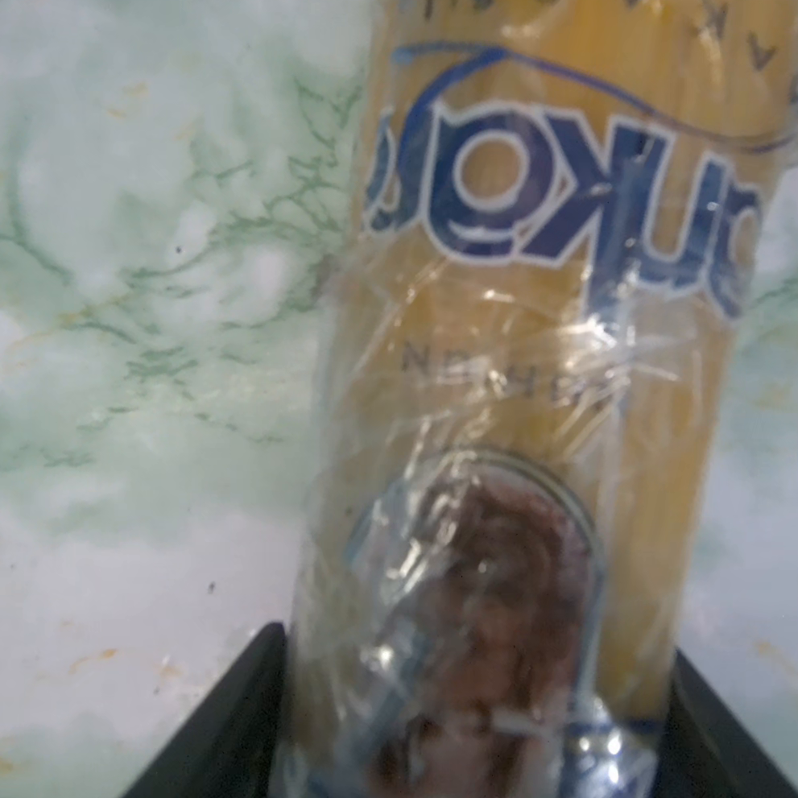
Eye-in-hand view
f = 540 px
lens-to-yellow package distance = 6.0cm
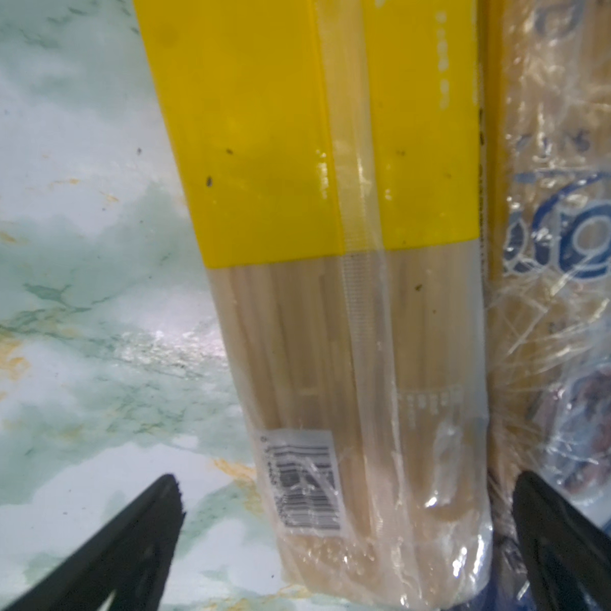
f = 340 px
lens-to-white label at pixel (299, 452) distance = 9.8cm
